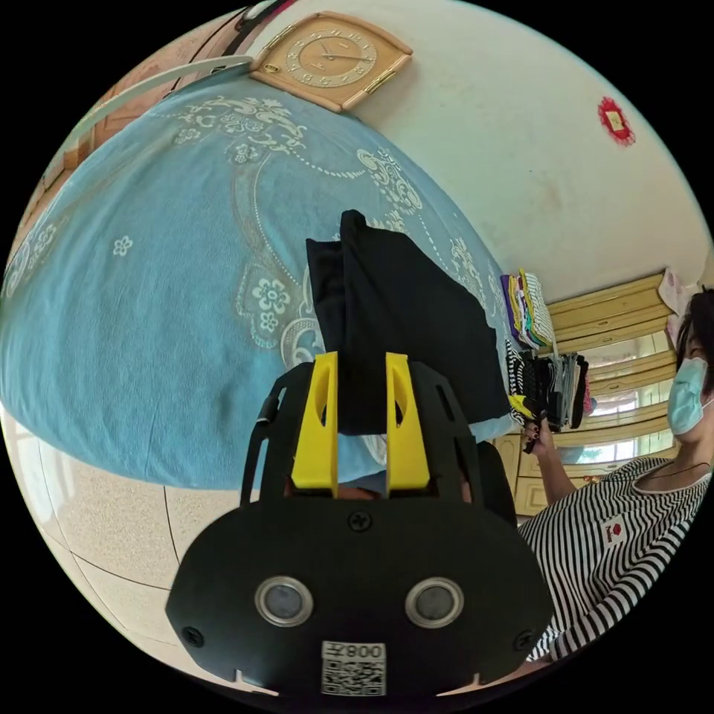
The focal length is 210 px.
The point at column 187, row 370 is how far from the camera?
The depth is 13.9 centimeters.
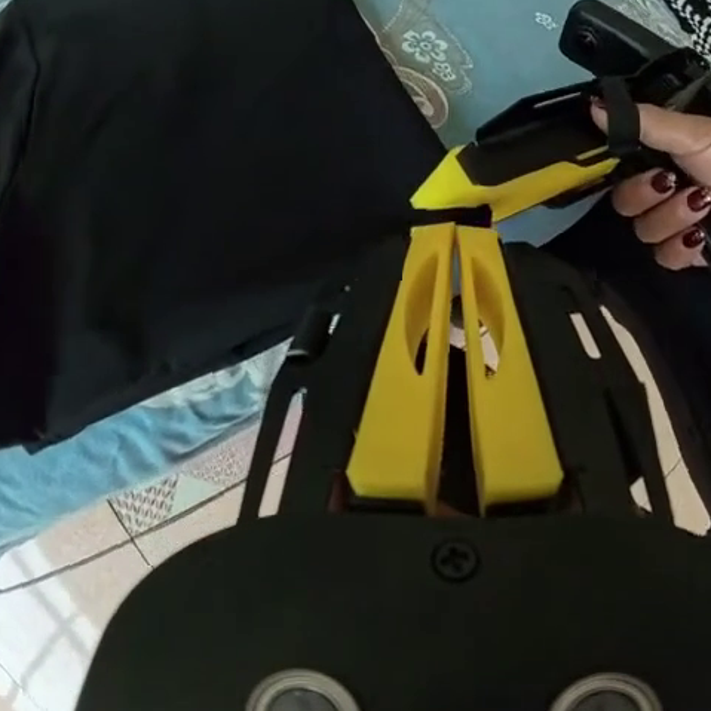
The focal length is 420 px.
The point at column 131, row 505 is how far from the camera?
The depth is 72.7 centimeters.
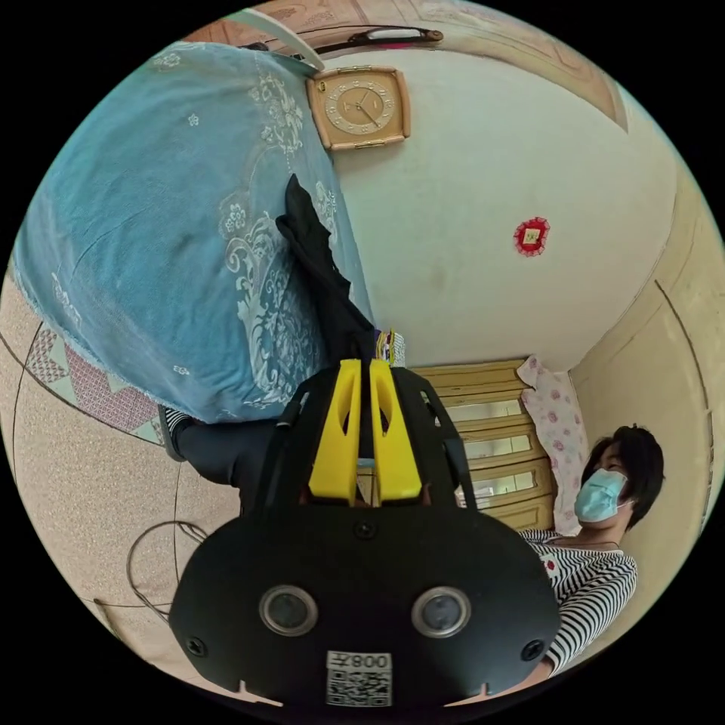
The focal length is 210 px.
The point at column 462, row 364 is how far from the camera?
The depth is 218.6 centimeters.
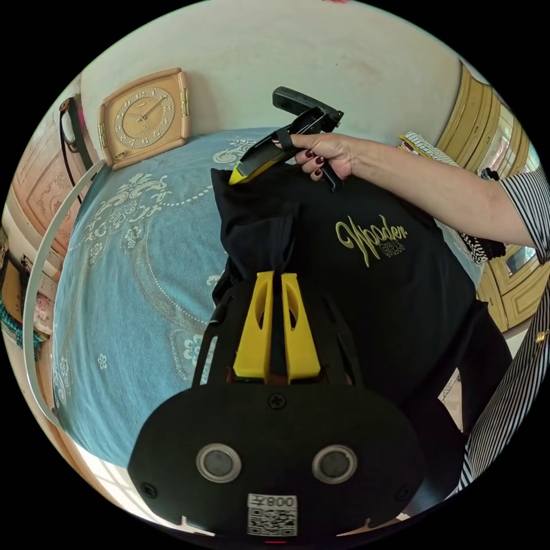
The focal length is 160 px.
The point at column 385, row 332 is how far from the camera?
The depth is 19.9 centimeters.
